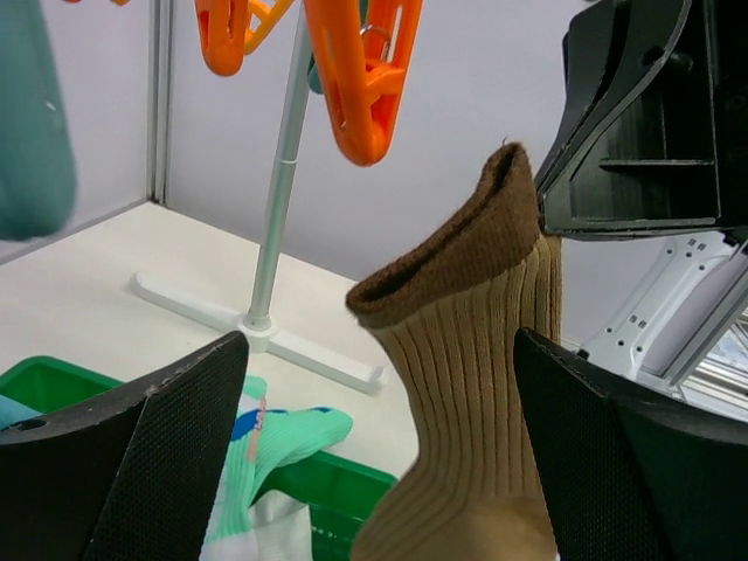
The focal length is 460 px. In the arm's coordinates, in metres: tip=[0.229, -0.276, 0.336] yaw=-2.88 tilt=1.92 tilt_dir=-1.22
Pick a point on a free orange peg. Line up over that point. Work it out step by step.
Free orange peg: at (222, 18)
Going straight down, the gripper lands: below the picture
Error right in the picture ≈ -0.078 m
Error up in the picture ≈ 0.077 m
Picture right, in the arm's axes = (cos(yaw), sin(yaw)) = (cos(-2.88), sin(-2.88)) = (-0.966, -0.259)
Picture up, in the arm's axes = (-sin(yaw), cos(yaw)) = (0.259, -0.966)
Move = error right × picture right + error up × picture up = -0.078 × (-0.966, -0.259) + 0.077 × (0.259, -0.966) = (0.095, -0.054) m
Goal = tip + move = (0.229, -0.276) + (0.095, -0.054) = (0.324, -0.330) m
Length of the move = √(0.095² + (-0.054)²) = 0.109 m
Lined up to begin with (within 0.02 m)? 0.109 ≥ 0.02, so no
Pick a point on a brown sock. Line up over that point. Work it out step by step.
Brown sock: at (445, 309)
Going straight down, the gripper lands: below the picture
Error right in the picture ≈ 0.015 m
Error up in the picture ≈ -0.010 m (measured parallel to the ground, though from here the point appears above the landing spot)
Picture right, in the arm's axes = (cos(yaw), sin(yaw)) = (cos(-2.88), sin(-2.88)) = (-0.966, -0.259)
Picture up, in the arm's axes = (-sin(yaw), cos(yaw)) = (0.259, -0.966)
Move = error right × picture right + error up × picture up = 0.015 × (-0.966, -0.259) + (-0.010) × (0.259, -0.966) = (-0.017, 0.006) m
Goal = tip + move = (0.229, -0.276) + (-0.017, 0.006) = (0.212, -0.270) m
Length of the move = √((-0.017)² + 0.006²) = 0.018 m
Lined up to begin with (within 0.02 m)? 0.018 < 0.02, so yes
